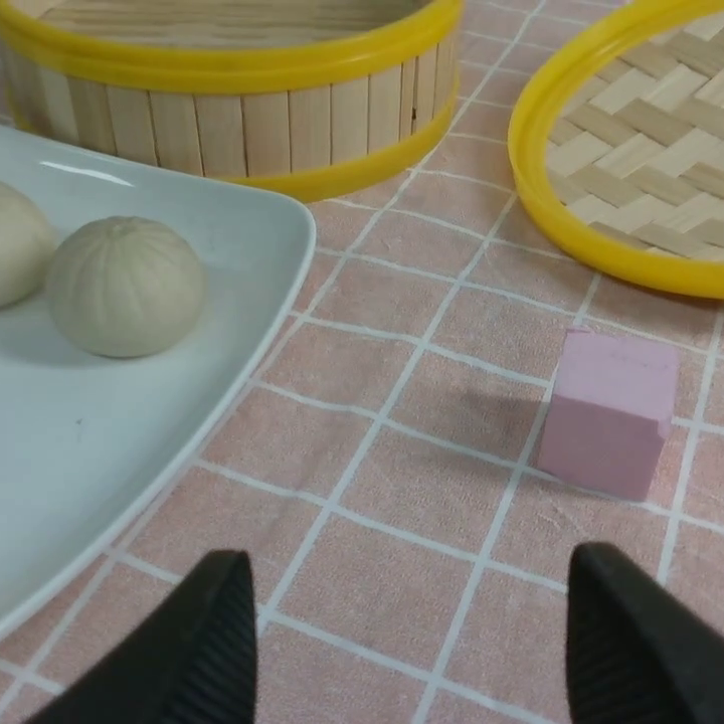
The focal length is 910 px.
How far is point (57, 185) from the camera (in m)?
0.39
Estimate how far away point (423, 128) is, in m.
0.43
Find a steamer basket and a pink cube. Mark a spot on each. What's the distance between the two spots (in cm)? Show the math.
Steamer basket: pixel (284, 97), depth ~ 37.0 cm
Pink cube: pixel (609, 415), depth ~ 26.5 cm
Difference across the image ~ 16.3 cm
Depth difference = 37.0 - 26.5 = 10.5 cm
Distance = sqrt(difference across the image**2 + depth difference**2) = sqrt(16.3**2 + 10.5**2) = 19.4 cm
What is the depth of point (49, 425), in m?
0.29
